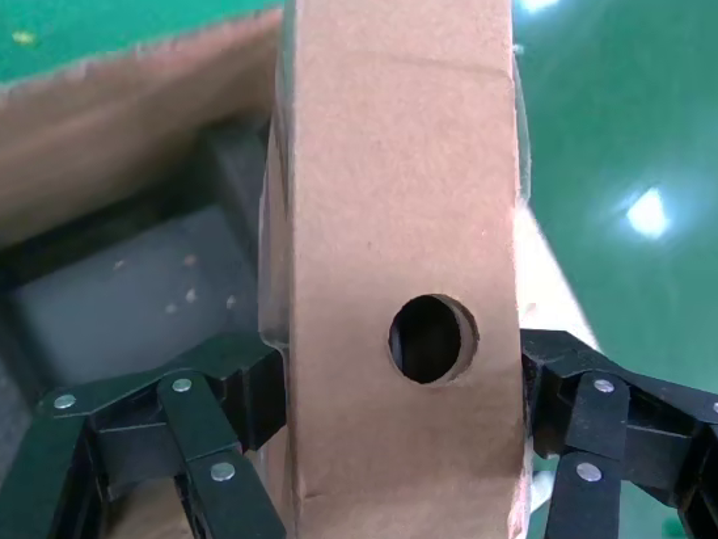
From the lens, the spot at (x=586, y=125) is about 673 mm away.
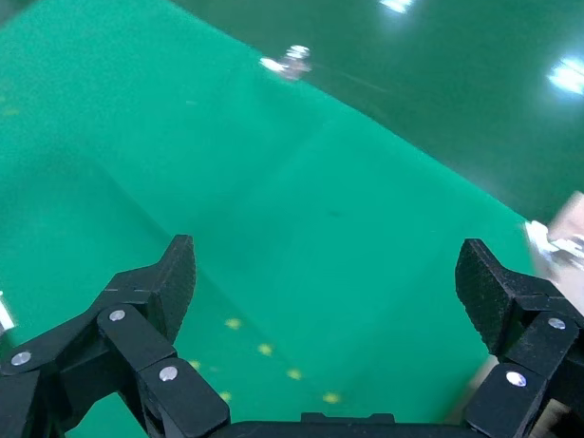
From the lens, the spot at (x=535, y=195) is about 523 mm away.
